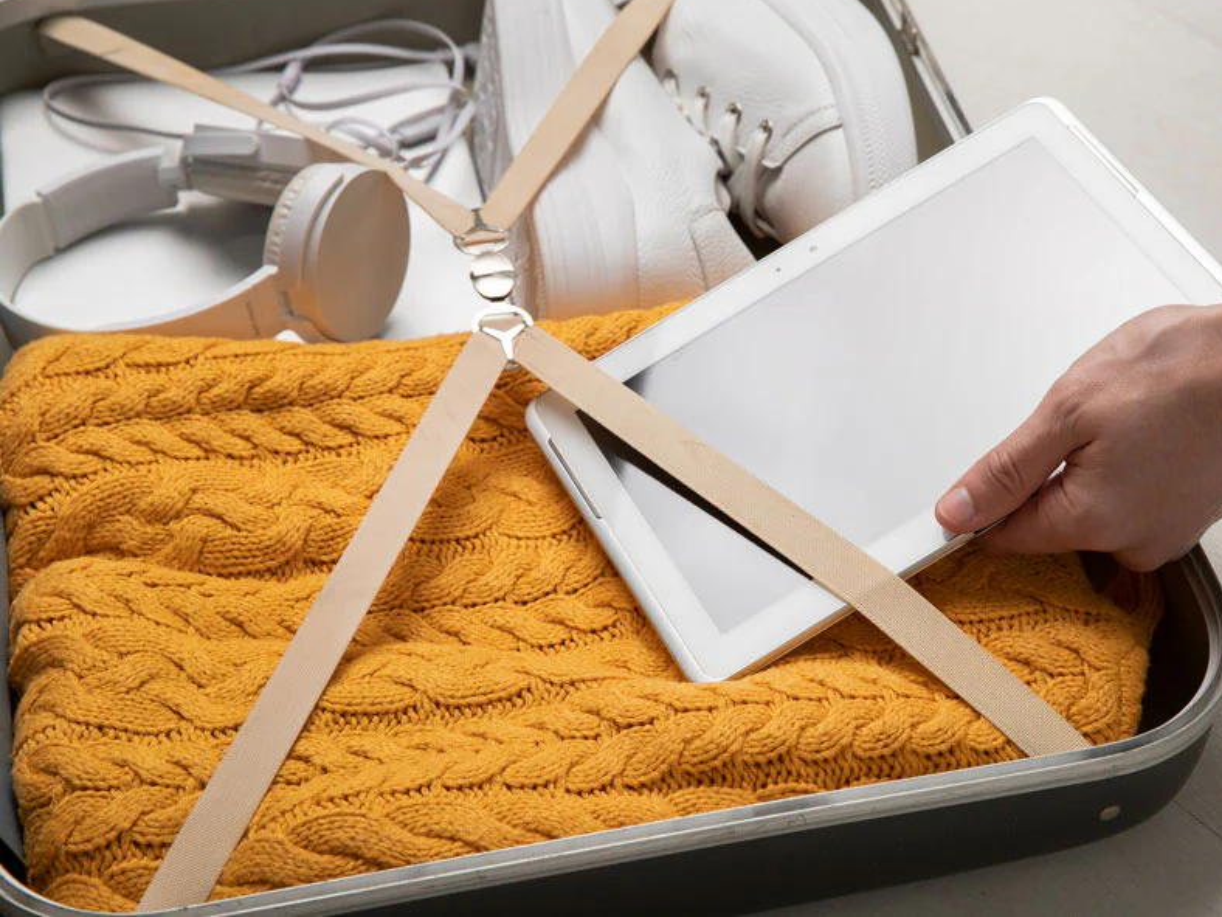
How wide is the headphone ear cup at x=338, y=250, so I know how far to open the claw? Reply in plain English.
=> That'd be about 7.0cm.
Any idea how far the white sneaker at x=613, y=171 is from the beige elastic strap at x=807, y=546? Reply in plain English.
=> The distance is about 20.4cm.
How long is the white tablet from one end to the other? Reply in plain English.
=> 23.6cm.
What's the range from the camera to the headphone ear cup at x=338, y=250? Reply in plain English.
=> It's 83.6cm away.
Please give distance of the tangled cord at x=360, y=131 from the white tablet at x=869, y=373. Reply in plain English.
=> They're about 31.0cm apart.
